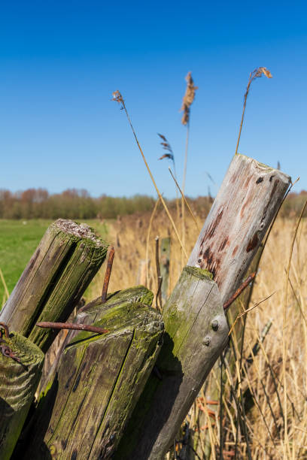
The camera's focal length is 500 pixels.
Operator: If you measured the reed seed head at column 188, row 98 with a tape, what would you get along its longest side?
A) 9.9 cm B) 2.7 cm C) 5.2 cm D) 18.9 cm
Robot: D
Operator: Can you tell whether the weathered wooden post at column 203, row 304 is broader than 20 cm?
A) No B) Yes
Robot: A
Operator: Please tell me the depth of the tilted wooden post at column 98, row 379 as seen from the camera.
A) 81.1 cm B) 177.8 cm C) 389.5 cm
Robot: A
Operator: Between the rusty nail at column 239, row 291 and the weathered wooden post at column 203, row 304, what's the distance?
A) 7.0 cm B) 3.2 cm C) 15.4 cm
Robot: A
